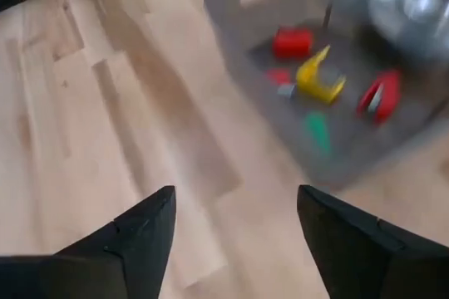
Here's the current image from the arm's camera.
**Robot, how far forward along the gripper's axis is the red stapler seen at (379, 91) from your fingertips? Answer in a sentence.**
The forward distance from the fingertips along the approach axis to the red stapler seen at (379, 91) is 5.3 in.

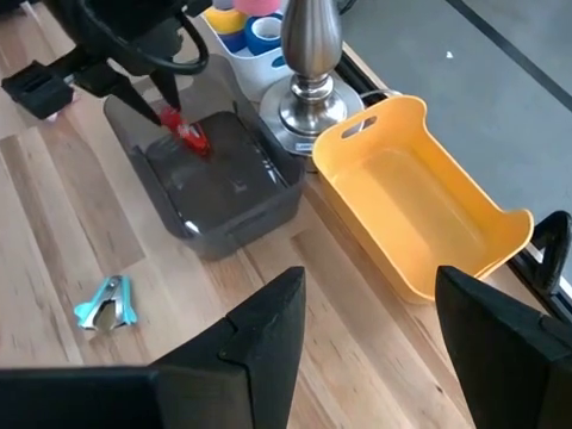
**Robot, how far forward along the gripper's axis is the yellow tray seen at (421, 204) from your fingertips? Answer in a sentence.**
The forward distance from the fingertips along the approach axis to the yellow tray seen at (421, 204) is 12.9 in.

